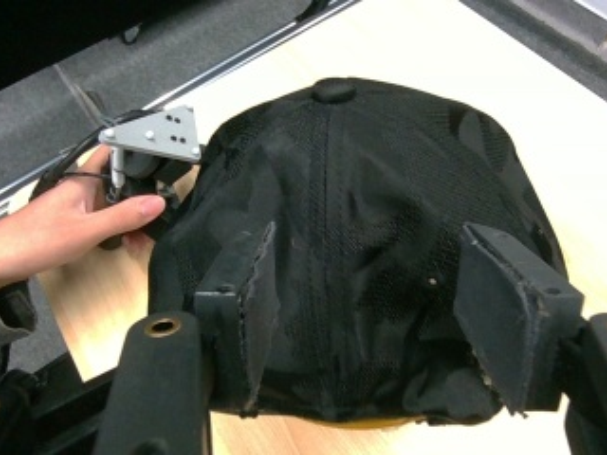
### please estimate depth for the point at column 579, row 36
Roughly 125.6 cm

### Camera-to-point at column 315, row 181 range?
Roughly 12.8 cm

### How far is the point at column 315, row 181 to the point at column 323, row 325?
Roughly 4.5 cm

### The point at column 558, row 55 further away than the point at column 241, row 431?
Yep

### Which is farther away in this picture, the point at column 532, row 69 or the point at column 323, row 325?
The point at column 532, row 69

### How far is the point at column 349, row 296 from me, looking through this camera?
Roughly 12.7 cm

### how far away is the point at column 579, row 36 from the point at column 349, row 296
Roughly 156.1 cm

### How far apart, point to point, are the point at column 241, row 431 and the point at column 558, row 55?
Roughly 146.3 cm

